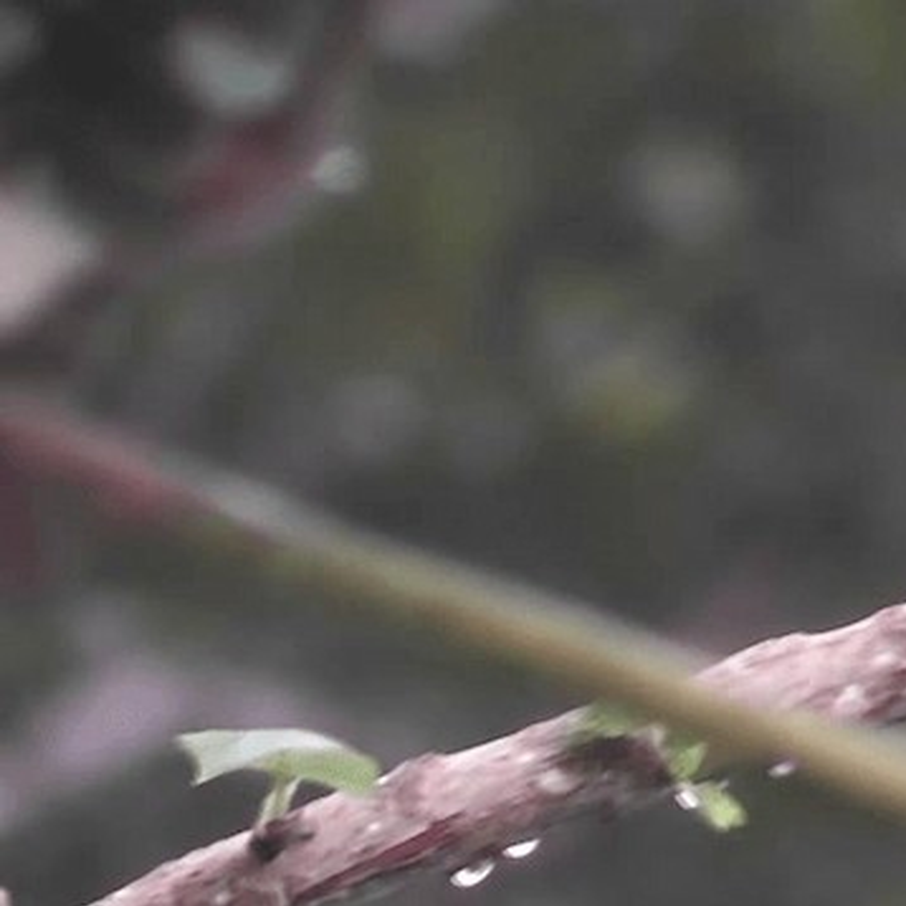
Input: how far away is the small sprout at (279, 763) from the camera in this shot
[a] 23 inches [b] 7 inches [c] 15 inches [d] 10 inches
Output: c
Input: How far from the camera would you say the spot at pixel (125, 69) is?
[a] 30 inches [b] 49 inches [c] 11 inches [d] 19 inches
Output: c
Input: Quick one: depth of the spot at pixel (196, 223)?
[a] 8 inches [b] 4 inches [c] 12 inches [d] 6 inches
Output: c
